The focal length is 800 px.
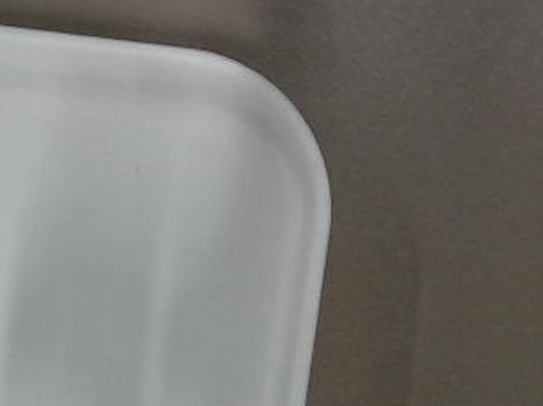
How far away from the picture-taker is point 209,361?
182 millimetres

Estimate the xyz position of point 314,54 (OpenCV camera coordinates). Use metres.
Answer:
(0.010, -0.034, 0.184)

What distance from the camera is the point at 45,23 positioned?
0.187 metres

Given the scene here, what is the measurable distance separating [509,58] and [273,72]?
53mm

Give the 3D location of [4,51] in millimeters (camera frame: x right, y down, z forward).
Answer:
(-64, -36, 187)

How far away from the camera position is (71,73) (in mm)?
186

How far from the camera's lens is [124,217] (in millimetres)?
184

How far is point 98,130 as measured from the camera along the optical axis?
185mm

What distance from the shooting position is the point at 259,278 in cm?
18.2

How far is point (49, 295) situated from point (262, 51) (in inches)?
2.95

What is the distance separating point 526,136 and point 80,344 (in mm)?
111

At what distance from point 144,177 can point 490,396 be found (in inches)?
3.55

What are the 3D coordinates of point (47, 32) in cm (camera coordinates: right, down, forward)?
(-5.3, -4.1, 18.7)

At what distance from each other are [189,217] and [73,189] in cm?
2.8

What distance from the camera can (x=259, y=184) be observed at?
18.3 cm

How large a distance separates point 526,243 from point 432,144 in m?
0.030

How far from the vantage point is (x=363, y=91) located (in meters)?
0.183

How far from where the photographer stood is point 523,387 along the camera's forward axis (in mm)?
179
